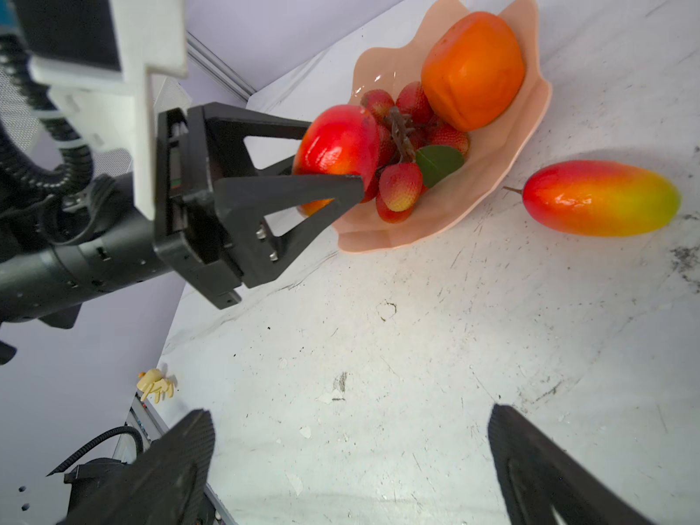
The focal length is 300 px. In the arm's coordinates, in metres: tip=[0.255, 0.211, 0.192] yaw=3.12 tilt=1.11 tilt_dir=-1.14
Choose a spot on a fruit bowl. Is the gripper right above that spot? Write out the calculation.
Fruit bowl: at (389, 68)
Spot straight below the gripper: (504, 416)
Error right in the picture ≈ -0.031 m
Error up in the picture ≈ 0.342 m
Picture right, in the arm's axes = (cos(yaw), sin(yaw)) = (cos(3.12), sin(3.12)) = (-1.000, 0.022)
Picture up, in the arm's axes = (-sin(yaw), cos(yaw)) = (-0.022, -1.000)
Move = error right · picture right + error up · picture up = -0.031 · (-1.000, 0.022) + 0.342 · (-0.022, -1.000) = (0.023, -0.343) m
Goal = tip + move = (0.255, 0.211) + (0.023, -0.343) = (0.278, -0.132) m
Distance to move = √(0.023² + (-0.343)²) = 0.344 m
Lined up (within 0.02 m)? 0.344 ≥ 0.02, so no
